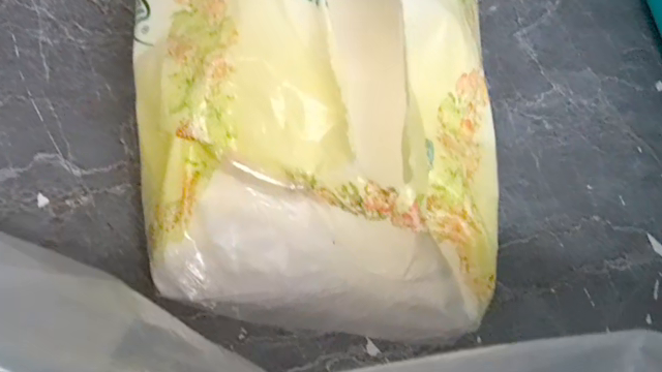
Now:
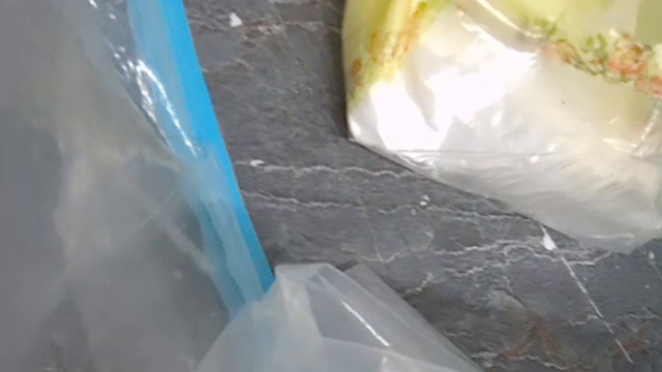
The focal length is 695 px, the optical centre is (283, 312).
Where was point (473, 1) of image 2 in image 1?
[234, 167]
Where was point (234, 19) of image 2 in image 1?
[41, 199]
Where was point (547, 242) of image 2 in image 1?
[371, 348]
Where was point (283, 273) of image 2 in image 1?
moved
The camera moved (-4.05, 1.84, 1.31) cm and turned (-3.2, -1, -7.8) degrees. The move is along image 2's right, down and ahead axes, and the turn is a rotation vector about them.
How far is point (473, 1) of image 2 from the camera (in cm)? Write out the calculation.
Match in image 1: (234, 167)
Lens distortion: small, but non-square pixels can throw off triangulation
Depth ≈ 13.3 cm
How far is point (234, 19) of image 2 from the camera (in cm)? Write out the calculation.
Match in image 1: (41, 199)
Lens distortion: small, but non-square pixels can throw off triangulation
Depth ≈ 15.5 cm
